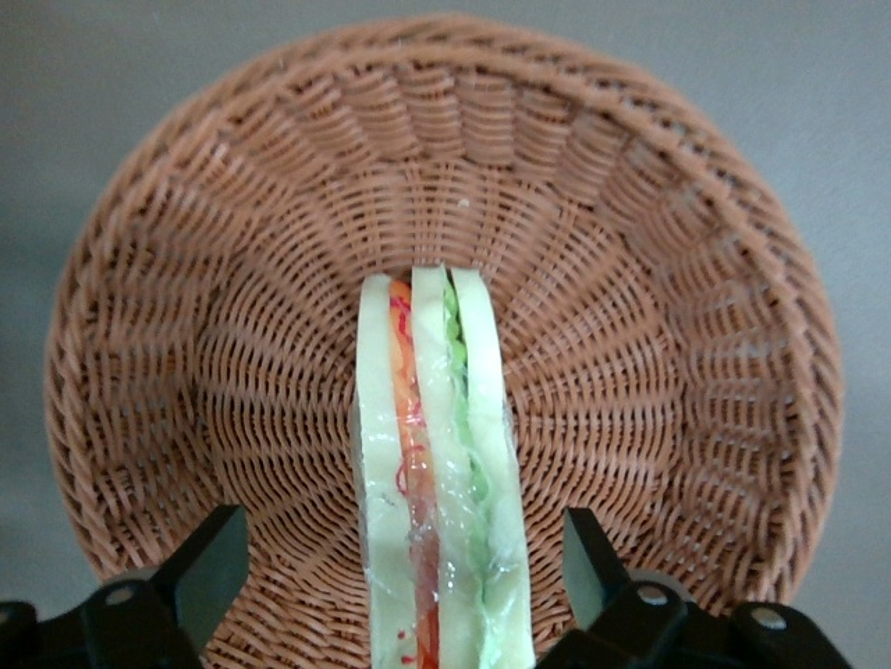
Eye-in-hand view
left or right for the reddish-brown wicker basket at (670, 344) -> right
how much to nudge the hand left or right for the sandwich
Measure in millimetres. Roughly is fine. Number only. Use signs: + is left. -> -7
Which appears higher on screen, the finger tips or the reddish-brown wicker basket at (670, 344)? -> the reddish-brown wicker basket at (670, 344)
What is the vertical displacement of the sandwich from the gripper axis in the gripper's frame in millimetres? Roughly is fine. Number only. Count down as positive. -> -10
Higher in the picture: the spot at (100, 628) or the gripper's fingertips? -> the gripper's fingertips
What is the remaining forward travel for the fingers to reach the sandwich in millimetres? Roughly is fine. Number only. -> 24
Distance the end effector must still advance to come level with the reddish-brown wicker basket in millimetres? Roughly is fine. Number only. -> 70
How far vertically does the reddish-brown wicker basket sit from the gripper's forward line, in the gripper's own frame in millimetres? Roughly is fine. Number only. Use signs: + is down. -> -40
